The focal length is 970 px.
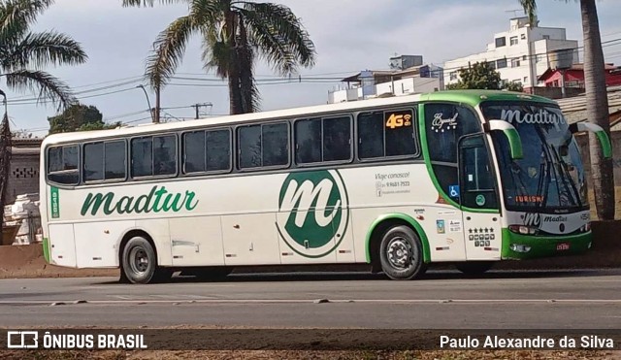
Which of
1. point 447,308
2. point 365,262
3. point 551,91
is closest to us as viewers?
point 447,308

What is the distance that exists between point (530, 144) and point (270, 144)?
17.6 feet

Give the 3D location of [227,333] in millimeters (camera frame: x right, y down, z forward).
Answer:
(-920, 1701, 10805)

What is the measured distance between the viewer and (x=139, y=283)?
2175cm

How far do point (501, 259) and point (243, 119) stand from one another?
21.0 ft

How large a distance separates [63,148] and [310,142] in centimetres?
692

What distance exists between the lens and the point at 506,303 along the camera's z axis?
508 inches

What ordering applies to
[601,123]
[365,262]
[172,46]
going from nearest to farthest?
[365,262], [601,123], [172,46]

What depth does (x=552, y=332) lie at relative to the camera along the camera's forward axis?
32.3ft

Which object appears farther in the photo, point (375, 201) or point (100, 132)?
point (100, 132)

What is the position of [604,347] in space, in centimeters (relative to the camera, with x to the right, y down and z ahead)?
(262, 150, 870)

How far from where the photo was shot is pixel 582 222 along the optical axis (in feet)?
57.8

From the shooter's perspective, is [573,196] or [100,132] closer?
[573,196]

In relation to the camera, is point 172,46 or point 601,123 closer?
point 601,123

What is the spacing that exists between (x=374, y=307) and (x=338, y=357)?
4.70 metres

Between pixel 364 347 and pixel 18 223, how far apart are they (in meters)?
31.2

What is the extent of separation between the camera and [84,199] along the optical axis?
2252cm

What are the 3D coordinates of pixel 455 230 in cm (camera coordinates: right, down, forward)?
(258, 90, 1731)

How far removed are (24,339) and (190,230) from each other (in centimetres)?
1000

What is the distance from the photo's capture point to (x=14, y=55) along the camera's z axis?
3172 cm

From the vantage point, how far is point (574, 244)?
17344 millimetres

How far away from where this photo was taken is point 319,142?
1919 centimetres

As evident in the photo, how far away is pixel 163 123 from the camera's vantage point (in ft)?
70.9
